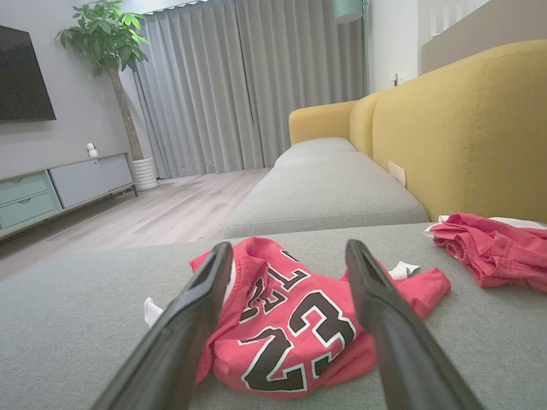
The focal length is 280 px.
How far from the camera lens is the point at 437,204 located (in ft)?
2.236

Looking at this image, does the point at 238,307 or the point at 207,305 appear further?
the point at 238,307

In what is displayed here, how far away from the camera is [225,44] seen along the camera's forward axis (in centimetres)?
365.9

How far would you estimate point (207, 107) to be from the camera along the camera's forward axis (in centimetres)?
392.0

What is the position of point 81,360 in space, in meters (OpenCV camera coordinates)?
(-0.196, 0.159, 0.276)

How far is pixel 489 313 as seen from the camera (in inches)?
9.85

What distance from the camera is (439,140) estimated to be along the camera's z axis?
67.0 centimetres

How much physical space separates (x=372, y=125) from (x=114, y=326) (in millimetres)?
1617

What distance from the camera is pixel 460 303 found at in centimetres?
26.7

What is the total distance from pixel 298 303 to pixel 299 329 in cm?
2.5

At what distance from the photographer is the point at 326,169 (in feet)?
3.715

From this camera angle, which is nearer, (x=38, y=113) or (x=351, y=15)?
(x=38, y=113)

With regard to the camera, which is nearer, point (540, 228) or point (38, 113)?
point (540, 228)

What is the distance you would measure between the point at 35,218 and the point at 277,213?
2.125 meters

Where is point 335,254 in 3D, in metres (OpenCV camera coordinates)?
(0.091, 0.072, 0.404)

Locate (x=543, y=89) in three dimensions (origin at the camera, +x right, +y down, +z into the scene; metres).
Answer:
(0.506, -0.219, 0.501)

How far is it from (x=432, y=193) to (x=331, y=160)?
699mm

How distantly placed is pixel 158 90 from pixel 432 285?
4.370 meters

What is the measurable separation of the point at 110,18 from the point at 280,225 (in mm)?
3458

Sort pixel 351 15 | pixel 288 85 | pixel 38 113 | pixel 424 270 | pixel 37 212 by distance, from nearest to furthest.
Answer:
pixel 424 270, pixel 37 212, pixel 38 113, pixel 351 15, pixel 288 85

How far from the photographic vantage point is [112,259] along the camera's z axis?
528 millimetres

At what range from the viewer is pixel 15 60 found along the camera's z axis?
2234 millimetres

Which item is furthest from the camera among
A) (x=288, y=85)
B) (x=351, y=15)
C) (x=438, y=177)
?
(x=288, y=85)
